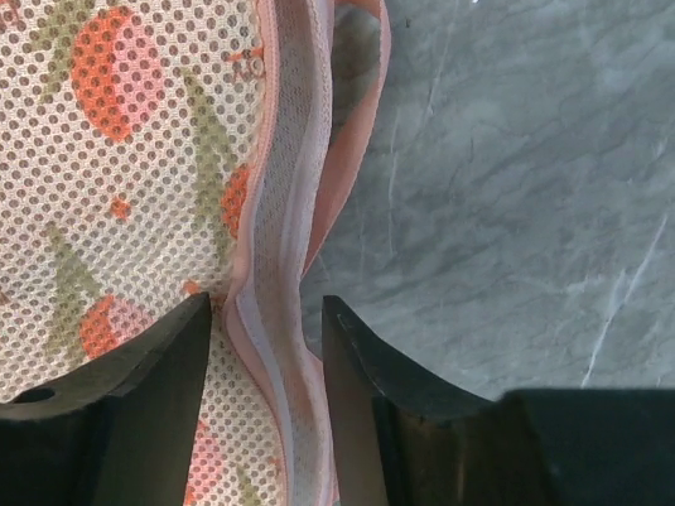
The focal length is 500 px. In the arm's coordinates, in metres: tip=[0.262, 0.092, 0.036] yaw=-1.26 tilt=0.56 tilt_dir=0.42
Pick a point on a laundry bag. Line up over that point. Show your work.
Laundry bag: pixel (99, 119)
Where the gripper would land: (263, 307)
Error right in the picture: about -0.039 m
Error up in the picture: about 0.056 m
Picture right, in the arm's axes = (cos(yaw), sin(yaw)) = (cos(-1.26), sin(-1.26)) = (0.306, -0.952)
Picture up, in the arm's axes = (-sin(yaw), cos(yaw)) = (0.952, 0.306)
Move = error right * picture right + error up * picture up = -0.039 * (0.306, -0.952) + 0.056 * (0.952, 0.306) = (0.041, 0.054) m
Target = tip + move = (0.262, 0.092) + (0.041, 0.054) = (0.303, 0.146) m
Distance to move = sqrt(0.041^2 + 0.054^2) = 0.068 m
Lined up already (within 0.02 m)? 0.068 >= 0.02, so no
